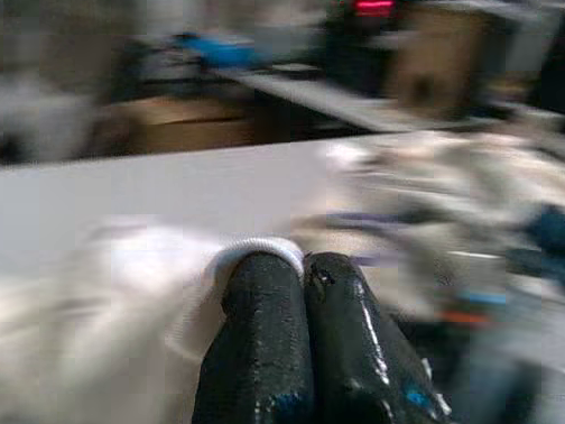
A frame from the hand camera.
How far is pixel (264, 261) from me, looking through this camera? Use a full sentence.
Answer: The z-distance from the camera to pixel (264, 261) is 0.086 metres.
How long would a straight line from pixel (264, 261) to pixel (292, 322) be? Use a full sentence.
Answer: A straight line from pixel (264, 261) to pixel (292, 322) would be 0.020 metres long.
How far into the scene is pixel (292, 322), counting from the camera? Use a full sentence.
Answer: Seen from the camera, pixel (292, 322) lies at a depth of 0.068 metres.
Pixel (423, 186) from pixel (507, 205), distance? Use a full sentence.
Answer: A string stretched from pixel (423, 186) to pixel (507, 205) would measure 0.097 metres.
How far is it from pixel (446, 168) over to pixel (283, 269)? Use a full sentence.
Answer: The straight-line distance between pixel (446, 168) and pixel (283, 269) is 0.555 metres.
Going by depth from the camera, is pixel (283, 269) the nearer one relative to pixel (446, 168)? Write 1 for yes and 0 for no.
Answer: 1
